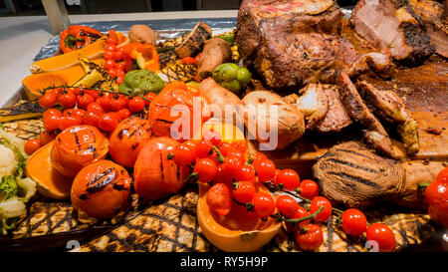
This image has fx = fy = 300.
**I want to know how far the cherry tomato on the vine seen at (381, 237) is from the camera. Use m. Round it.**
About 0.31 m from the camera.

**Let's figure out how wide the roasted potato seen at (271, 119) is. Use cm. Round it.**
Close to 6 cm.

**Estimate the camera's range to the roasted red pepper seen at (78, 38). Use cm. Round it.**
About 61 cm from the camera.

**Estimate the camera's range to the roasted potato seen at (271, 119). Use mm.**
About 369 mm from the camera.

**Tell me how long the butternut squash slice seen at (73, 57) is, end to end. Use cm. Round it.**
I'd put the butternut squash slice seen at (73, 57) at 18 cm.

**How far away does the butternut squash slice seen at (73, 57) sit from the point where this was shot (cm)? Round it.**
Maybe 55 cm.

